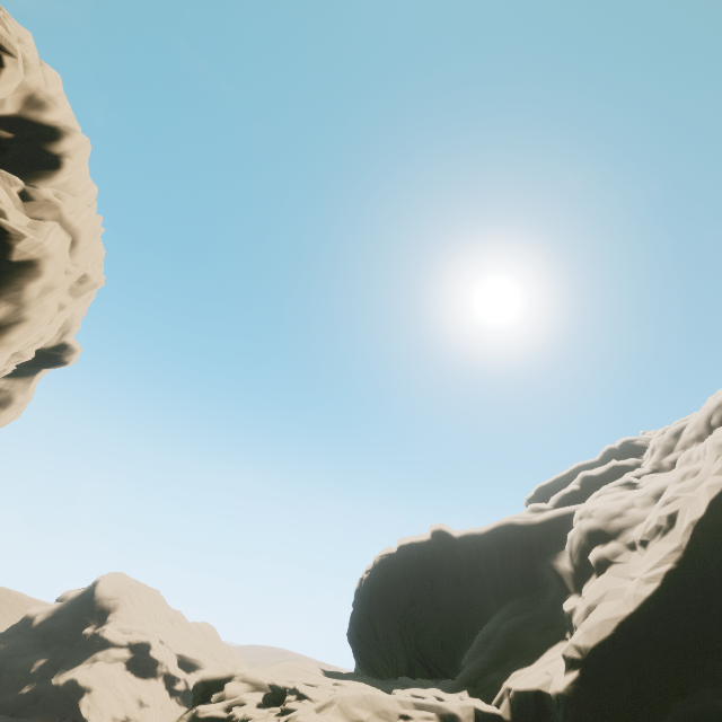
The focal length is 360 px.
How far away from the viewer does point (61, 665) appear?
6047 cm

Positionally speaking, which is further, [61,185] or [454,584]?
[454,584]

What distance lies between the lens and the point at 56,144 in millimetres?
23844

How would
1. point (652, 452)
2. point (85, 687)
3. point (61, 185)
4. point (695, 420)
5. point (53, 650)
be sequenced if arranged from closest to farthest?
point (61, 185)
point (695, 420)
point (652, 452)
point (85, 687)
point (53, 650)

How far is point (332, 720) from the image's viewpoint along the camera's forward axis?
13508mm

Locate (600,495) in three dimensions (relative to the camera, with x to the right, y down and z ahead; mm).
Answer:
(19911, 11197, 29984)

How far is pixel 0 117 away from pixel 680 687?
1675 inches

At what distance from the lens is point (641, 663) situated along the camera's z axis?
47.0 ft

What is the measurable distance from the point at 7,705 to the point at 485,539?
78386mm

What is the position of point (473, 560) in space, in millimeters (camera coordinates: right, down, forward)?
(10348, 18357, 33281)

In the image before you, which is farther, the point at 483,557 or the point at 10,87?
the point at 483,557

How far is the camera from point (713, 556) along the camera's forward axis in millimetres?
16250

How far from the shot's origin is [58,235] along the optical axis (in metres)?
22.5

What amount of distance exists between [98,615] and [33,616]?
47.2 ft

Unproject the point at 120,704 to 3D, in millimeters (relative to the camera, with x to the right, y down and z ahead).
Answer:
(-35715, 50938, 53531)

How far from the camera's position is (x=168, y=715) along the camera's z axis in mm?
58156

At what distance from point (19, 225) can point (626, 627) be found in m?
36.1

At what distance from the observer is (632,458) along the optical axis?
36906 millimetres

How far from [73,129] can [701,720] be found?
4314 centimetres

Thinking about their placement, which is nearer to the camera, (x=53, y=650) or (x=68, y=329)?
(x=68, y=329)

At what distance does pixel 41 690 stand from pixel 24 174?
76.1 meters

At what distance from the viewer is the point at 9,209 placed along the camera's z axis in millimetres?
19531

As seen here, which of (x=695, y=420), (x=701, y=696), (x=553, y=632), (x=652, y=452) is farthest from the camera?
(x=652, y=452)
